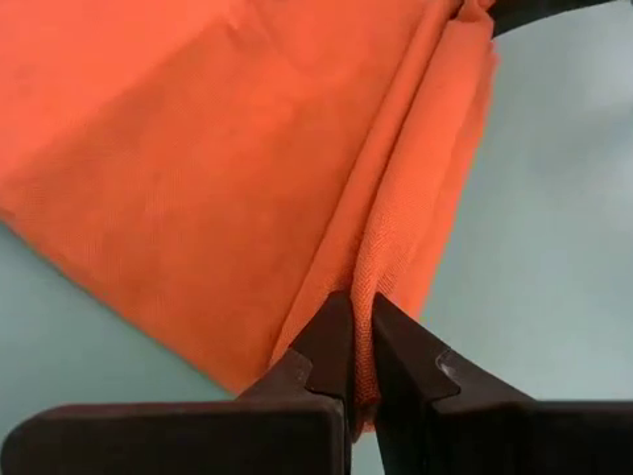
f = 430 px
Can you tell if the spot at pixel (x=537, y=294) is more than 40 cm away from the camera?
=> nope
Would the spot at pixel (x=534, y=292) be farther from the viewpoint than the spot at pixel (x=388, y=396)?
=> yep
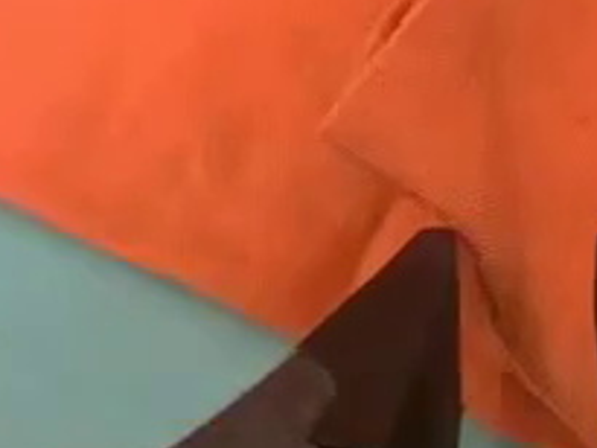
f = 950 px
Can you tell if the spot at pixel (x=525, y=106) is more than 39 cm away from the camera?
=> nope
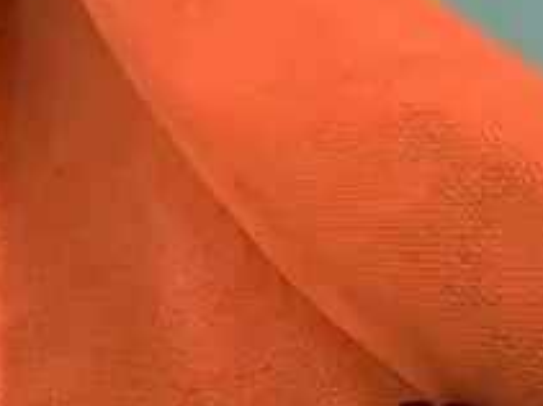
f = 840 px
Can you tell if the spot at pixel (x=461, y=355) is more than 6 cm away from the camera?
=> yep
